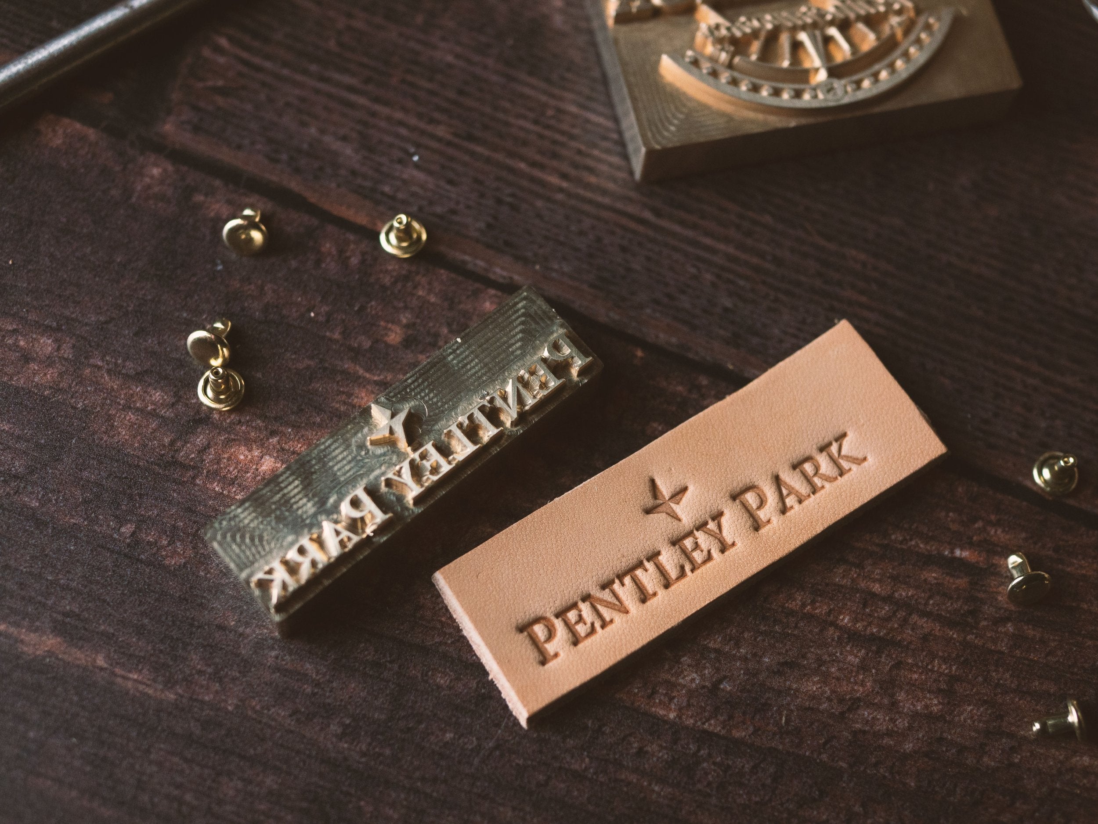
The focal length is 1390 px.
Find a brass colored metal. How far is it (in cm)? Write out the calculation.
Position in the image: (404, 455)
Opposite edges: (243, 581), (569, 330)
Size in the image = √((569 − 243)² + (581 − 330)²) = 411 px
Actual size ≈ 6.0 cm
Distance from the camera = focal length × actual size / size in the image = 1390 × 6.0 / 411 = 20.3 cm
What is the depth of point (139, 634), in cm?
20.0
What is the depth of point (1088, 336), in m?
0.226
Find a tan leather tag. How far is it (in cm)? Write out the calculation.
Position in the image: (684, 518)
Opposite edges: (478, 649), (899, 386)
Size in the image = √((899 − 478)² + (649 − 386)²) = 496 px
Actual size ≈ 7.4 cm
Distance from the camera = focal length × actual size / size in the image = 1390 × 7.4 / 496 = 20.7 cm
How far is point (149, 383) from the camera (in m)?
0.211
